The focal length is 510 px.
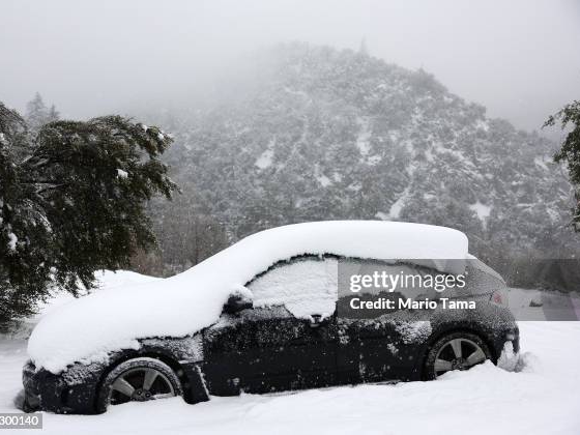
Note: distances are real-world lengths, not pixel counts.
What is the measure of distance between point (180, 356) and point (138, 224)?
530cm

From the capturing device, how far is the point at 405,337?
15.6ft

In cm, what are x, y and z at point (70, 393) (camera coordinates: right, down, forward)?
(-174, 140, 403)

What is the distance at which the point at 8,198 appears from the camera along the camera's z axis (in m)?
7.13

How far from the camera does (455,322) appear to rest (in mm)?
4818

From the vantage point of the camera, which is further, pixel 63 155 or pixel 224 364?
pixel 63 155

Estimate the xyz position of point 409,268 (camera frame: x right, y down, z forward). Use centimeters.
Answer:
(116, 50, 496)

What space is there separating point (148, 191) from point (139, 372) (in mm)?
5416

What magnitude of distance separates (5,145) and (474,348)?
6.41 m

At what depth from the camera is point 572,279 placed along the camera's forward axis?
36.8 m

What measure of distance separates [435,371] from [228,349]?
6.37 feet

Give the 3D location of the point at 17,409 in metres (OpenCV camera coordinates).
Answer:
(-2.38, 1.68, 4.41)

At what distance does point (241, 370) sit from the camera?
14.4 ft

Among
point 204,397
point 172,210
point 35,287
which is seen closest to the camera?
point 204,397

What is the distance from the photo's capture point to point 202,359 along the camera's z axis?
4311mm

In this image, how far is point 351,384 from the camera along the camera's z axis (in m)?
4.62

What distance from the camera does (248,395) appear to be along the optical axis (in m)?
4.38

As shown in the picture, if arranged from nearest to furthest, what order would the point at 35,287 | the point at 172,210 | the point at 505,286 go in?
the point at 505,286 < the point at 35,287 < the point at 172,210

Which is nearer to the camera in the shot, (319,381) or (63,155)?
(319,381)

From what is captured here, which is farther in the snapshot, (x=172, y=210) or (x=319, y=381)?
(x=172, y=210)

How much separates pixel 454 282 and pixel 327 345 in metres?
1.44

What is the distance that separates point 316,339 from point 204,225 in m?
53.5

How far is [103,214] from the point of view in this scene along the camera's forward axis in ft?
28.0
